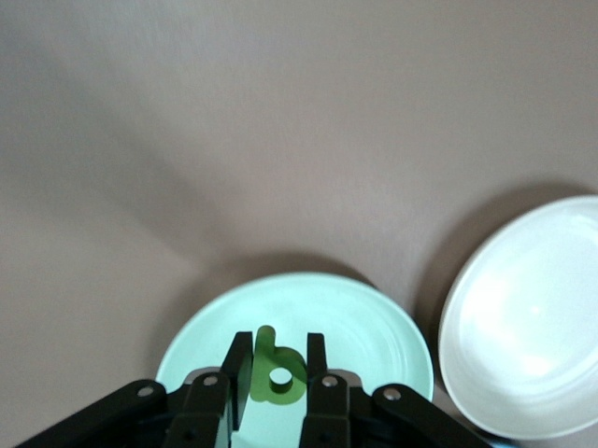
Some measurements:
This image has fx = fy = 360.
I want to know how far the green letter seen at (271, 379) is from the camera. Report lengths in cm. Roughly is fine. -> Its depth is about 15 cm.
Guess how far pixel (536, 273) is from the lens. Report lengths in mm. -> It's about 269 mm away.
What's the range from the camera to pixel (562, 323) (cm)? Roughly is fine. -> It's about 28 cm away.
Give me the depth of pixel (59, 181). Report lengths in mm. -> 222 mm or so.
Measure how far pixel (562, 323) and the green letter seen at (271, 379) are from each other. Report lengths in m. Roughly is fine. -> That's roughly 0.25 m.
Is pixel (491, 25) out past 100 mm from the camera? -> Yes
